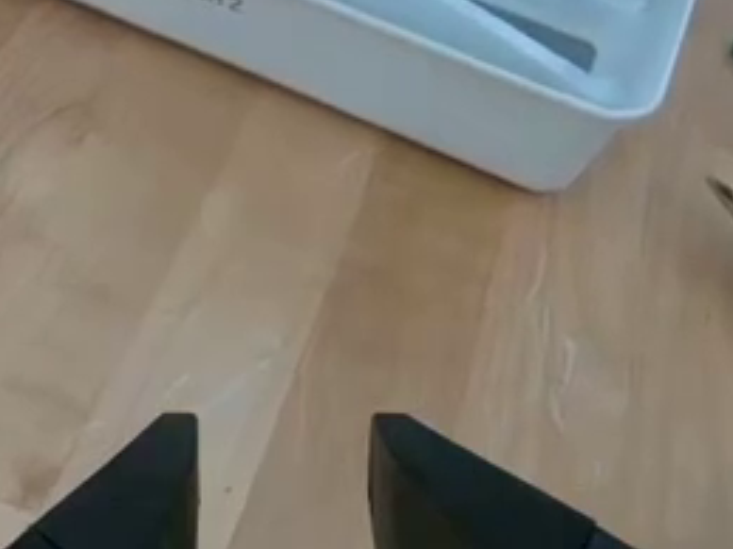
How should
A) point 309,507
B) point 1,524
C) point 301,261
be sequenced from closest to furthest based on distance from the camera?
1. point 1,524
2. point 309,507
3. point 301,261

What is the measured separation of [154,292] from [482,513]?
201mm

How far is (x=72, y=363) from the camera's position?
0.803ft

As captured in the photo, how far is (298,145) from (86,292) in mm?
97

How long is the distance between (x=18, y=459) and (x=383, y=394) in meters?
0.102

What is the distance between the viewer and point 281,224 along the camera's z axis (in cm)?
29.5

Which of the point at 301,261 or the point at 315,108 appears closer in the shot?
the point at 301,261

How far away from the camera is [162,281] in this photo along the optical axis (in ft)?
0.886

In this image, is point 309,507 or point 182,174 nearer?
point 309,507

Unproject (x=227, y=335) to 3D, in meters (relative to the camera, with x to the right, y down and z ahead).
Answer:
(-0.041, 0.018, 0.263)

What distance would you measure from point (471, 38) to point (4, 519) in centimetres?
23.8

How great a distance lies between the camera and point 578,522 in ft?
0.261

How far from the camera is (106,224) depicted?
27.8 cm

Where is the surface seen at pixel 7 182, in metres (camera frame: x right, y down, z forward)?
(-0.115, -0.030, 0.280)

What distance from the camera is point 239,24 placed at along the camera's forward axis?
32.3 centimetres

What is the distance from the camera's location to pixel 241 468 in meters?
0.238

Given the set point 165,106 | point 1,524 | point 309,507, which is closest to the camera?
point 1,524

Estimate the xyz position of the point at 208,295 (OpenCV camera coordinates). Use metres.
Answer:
(-0.048, 0.006, 0.270)

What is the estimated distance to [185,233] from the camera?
28.3cm

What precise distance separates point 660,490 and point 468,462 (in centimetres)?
19.0

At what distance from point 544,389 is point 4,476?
0.155 meters

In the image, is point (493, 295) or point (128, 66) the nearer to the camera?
point (493, 295)

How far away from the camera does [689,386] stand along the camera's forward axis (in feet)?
0.958
